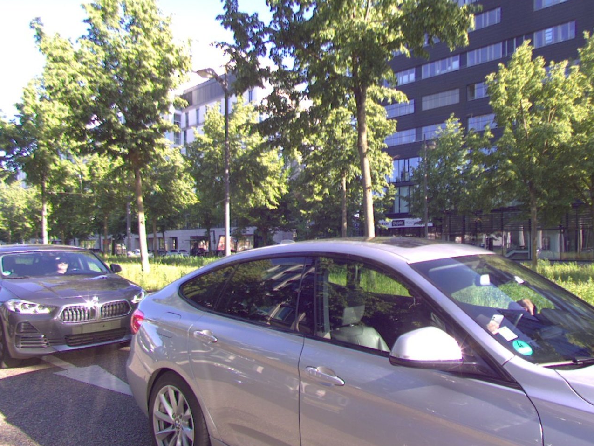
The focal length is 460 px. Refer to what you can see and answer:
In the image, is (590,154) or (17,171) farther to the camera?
(17,171)

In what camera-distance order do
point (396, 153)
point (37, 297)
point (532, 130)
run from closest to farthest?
point (37, 297), point (532, 130), point (396, 153)

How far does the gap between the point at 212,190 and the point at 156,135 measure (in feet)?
58.3

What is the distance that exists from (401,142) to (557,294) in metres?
50.8

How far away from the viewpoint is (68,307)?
232 inches

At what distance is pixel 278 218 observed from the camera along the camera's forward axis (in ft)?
149

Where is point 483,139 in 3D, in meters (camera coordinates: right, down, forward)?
(7.43, -3.24, 18.10)

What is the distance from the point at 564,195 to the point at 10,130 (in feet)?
95.5

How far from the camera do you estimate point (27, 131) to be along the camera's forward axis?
23.8m

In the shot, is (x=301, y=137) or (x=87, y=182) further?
(x=87, y=182)

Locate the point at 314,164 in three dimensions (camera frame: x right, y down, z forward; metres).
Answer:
(1.06, -3.40, 27.91)

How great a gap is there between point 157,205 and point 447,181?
2224cm

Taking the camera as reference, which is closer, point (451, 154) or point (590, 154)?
point (590, 154)

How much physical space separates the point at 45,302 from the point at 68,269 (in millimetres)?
1864

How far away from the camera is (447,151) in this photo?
32190 millimetres

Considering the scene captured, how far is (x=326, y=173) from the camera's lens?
83.7 ft

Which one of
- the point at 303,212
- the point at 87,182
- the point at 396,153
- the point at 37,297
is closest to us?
the point at 37,297

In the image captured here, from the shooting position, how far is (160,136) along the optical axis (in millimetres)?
16059

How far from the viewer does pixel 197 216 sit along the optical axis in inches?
2034

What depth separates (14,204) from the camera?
66031mm

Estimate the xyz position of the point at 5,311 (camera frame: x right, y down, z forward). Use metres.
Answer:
(-3.43, 1.02, 5.72)

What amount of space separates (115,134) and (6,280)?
1037 cm

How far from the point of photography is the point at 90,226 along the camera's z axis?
241 ft
